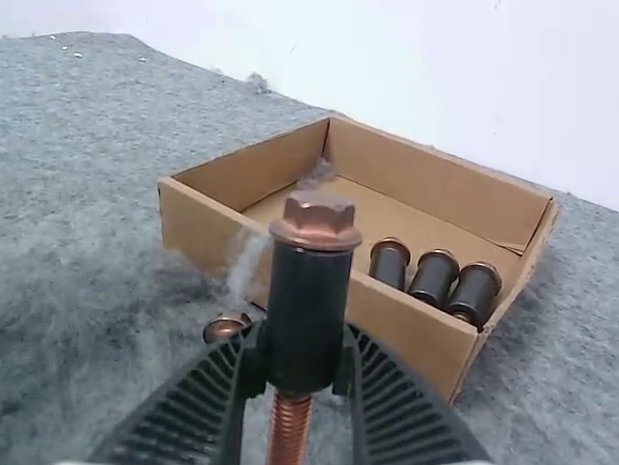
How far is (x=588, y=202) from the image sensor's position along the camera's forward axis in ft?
1.232

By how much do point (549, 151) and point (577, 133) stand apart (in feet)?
0.081

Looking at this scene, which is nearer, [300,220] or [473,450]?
[473,450]

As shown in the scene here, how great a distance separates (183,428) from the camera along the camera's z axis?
0.084 metres

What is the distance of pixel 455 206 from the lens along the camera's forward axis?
29.7 cm

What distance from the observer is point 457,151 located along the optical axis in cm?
42.8

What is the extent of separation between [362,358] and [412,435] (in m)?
0.023

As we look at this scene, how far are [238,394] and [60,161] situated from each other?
0.270 m

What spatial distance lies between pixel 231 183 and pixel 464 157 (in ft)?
0.811

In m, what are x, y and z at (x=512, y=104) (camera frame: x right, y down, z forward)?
(0.167, -0.105, 0.391)

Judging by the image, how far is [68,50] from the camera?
1.825ft

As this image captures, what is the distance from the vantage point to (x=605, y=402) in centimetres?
19.1

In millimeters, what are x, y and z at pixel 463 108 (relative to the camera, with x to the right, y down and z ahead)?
(134, -108, 414)

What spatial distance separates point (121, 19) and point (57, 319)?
0.545 m

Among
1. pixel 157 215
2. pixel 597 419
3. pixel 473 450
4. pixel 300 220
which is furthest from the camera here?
pixel 157 215

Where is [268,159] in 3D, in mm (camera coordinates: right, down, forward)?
(-24, -43, 284)

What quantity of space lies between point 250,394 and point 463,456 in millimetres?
47

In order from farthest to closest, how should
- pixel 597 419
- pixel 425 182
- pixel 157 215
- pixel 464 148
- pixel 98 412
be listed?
pixel 464 148
pixel 425 182
pixel 157 215
pixel 597 419
pixel 98 412

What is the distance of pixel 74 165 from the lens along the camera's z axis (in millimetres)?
311

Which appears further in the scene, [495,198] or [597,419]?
[495,198]

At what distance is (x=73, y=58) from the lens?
53.2cm

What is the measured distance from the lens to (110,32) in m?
0.643

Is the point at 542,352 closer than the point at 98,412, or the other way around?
the point at 98,412
